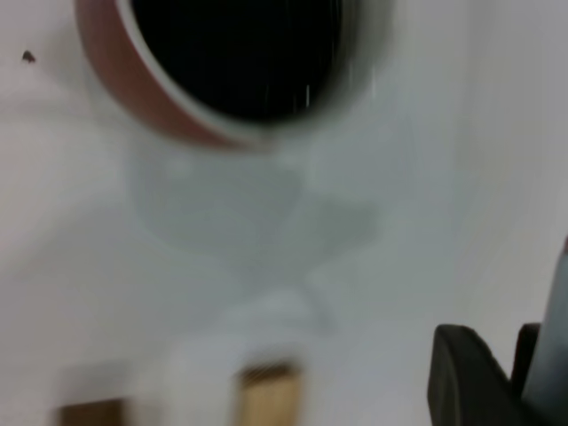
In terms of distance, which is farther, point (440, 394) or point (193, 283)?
point (193, 283)

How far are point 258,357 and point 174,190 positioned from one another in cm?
9.7

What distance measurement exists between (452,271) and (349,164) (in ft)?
0.316

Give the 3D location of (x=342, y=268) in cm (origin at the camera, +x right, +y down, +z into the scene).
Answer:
(3.3, 2.6, 28.1)

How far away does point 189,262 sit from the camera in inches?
9.74

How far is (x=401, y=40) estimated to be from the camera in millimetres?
263

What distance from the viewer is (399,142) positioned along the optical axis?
276mm

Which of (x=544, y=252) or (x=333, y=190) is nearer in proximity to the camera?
(x=333, y=190)

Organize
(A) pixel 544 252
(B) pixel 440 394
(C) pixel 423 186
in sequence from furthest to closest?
(A) pixel 544 252, (C) pixel 423 186, (B) pixel 440 394

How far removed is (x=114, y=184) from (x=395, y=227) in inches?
5.72

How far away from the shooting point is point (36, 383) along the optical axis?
0.765 ft

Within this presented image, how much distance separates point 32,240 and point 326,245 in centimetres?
13.5

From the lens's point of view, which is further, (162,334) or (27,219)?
(162,334)

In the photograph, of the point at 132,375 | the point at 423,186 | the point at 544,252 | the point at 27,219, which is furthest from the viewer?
the point at 544,252

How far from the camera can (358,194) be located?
274mm

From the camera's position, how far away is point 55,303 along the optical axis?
0.229 m

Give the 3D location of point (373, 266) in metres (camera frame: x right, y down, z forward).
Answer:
(0.050, 0.026, 0.289)

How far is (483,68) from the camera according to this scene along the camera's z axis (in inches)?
11.21

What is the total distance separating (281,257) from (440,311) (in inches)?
4.37

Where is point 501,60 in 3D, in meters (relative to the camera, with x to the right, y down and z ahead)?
(0.118, -0.083, 0.288)

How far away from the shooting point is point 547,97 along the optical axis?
12.05 inches

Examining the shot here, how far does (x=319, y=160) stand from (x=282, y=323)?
3.34 inches

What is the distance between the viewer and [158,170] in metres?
0.232
